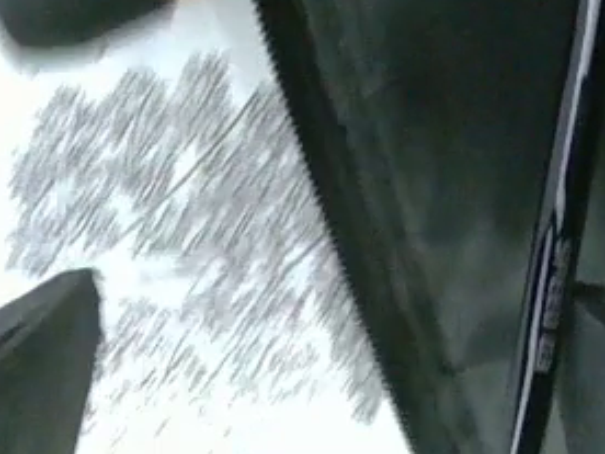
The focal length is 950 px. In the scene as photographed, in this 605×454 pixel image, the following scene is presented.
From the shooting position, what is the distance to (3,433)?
0.113 meters

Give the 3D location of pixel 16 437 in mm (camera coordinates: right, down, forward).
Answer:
(-35, 26, 117)

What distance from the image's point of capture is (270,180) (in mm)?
191

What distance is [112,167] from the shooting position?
0.187m

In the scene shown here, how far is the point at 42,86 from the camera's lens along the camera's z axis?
0.183 meters

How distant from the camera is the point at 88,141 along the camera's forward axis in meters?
0.186

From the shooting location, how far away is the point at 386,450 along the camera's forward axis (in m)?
0.203

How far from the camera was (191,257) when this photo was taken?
0.629 ft

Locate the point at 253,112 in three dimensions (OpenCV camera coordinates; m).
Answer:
(-0.010, -0.023, 0.188)

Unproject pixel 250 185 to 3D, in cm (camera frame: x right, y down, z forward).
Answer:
(-1.0, -0.9, 19.1)

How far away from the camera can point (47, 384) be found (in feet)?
0.419

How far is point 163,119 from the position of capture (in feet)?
0.613
